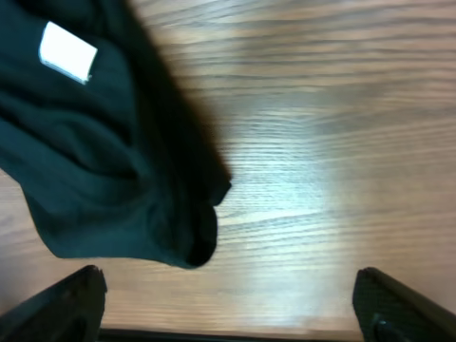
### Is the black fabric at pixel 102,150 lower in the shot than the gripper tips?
no

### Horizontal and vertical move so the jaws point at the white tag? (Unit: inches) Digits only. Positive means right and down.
[-4.4, -2.2]

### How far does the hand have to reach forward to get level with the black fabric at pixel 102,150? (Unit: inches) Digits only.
5.8

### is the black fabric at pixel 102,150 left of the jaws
yes

